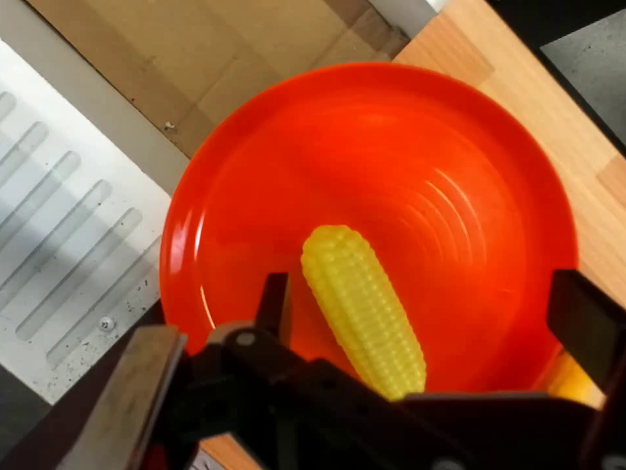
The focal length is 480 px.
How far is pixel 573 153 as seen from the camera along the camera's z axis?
223 millimetres

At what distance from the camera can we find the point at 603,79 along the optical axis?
0.787 metres

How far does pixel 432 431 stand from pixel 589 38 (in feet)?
2.972

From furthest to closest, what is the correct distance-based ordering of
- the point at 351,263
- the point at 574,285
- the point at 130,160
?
the point at 130,160, the point at 351,263, the point at 574,285

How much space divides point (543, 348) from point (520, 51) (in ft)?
0.454

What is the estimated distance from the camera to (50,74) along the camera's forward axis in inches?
9.25

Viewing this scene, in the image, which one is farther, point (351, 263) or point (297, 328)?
point (297, 328)

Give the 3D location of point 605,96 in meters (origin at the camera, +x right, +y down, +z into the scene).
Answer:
(0.500, -0.237, 0.792)

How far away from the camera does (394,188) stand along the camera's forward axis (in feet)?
0.739

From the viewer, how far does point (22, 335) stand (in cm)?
24.3

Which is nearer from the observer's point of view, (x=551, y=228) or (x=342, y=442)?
(x=342, y=442)

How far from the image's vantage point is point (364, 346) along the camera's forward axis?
0.200 metres

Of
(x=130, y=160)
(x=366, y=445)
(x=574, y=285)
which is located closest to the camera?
(x=366, y=445)

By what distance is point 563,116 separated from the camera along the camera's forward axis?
0.220 metres

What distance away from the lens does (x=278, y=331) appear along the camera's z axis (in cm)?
11.8

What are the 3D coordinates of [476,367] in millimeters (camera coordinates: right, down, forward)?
(82, 66, 234)

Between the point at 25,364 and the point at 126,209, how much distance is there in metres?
0.094

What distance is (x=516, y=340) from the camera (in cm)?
22.8

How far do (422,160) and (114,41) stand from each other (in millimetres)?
231

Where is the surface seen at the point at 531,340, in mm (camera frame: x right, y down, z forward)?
(105, 51, 224)

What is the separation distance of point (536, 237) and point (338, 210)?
0.094m

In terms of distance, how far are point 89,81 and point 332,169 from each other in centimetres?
16.8

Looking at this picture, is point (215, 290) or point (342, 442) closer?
point (342, 442)
